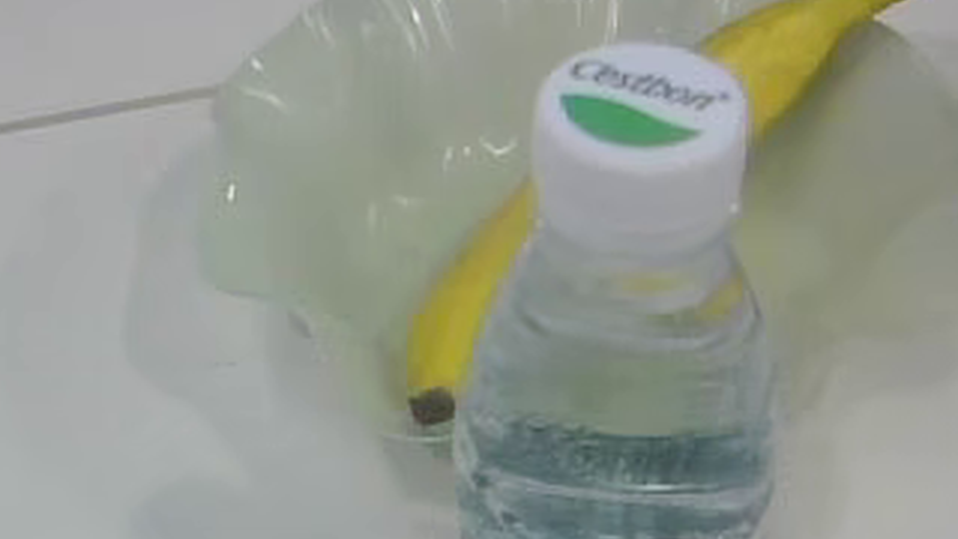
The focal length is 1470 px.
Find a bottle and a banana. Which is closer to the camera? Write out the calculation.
Bottle: pixel (612, 414), depth ~ 24.0 cm
Banana: pixel (779, 46), depth ~ 43.0 cm
Compare the depths: 24.0 < 43.0
Closer to the camera: bottle
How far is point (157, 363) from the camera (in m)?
0.426
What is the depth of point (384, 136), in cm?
45.7
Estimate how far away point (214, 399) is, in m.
0.416
